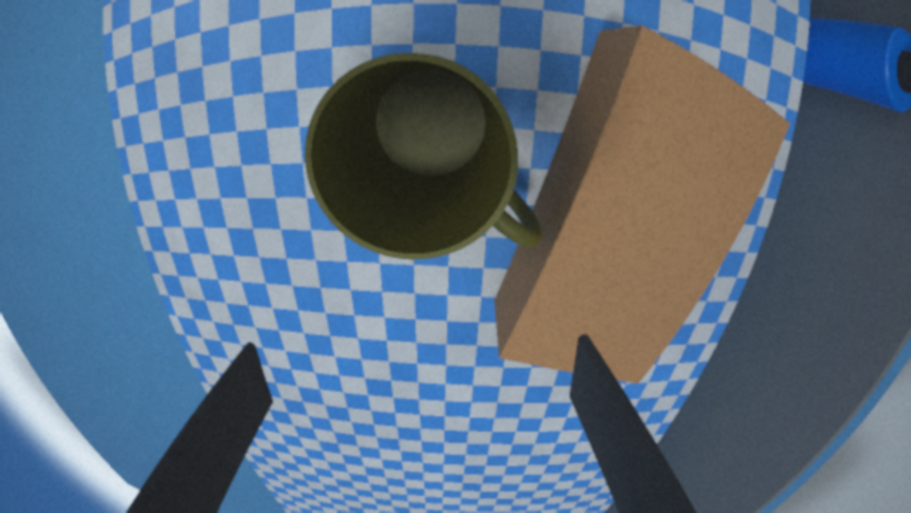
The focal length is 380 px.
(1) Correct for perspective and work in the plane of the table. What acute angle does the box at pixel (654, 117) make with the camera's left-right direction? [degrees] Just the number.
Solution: 74
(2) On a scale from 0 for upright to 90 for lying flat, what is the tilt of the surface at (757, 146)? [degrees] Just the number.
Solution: 90
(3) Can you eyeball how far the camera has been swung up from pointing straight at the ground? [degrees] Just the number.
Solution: 30
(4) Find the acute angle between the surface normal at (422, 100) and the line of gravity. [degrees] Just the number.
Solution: 0
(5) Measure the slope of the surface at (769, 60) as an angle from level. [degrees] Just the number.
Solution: 0
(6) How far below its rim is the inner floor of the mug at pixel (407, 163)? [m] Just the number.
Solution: 0.10
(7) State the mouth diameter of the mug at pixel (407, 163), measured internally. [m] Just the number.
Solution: 0.09
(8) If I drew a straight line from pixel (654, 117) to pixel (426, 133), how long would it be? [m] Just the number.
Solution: 0.14
